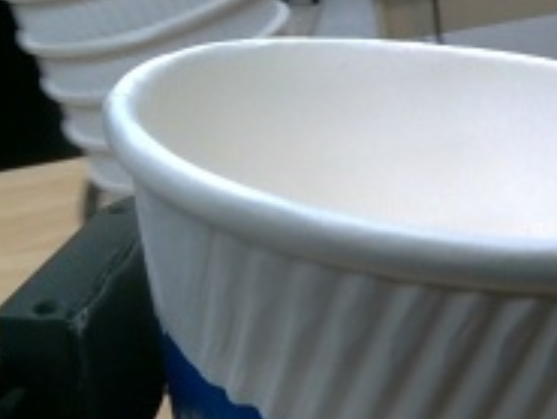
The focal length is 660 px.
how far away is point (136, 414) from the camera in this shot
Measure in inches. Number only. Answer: 3.2
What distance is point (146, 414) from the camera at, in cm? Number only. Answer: 8.4
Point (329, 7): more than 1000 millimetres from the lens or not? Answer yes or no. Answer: yes
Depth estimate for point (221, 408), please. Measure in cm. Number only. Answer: 6.3
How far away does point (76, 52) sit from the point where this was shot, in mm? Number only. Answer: 183
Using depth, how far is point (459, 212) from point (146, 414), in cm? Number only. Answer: 5.9
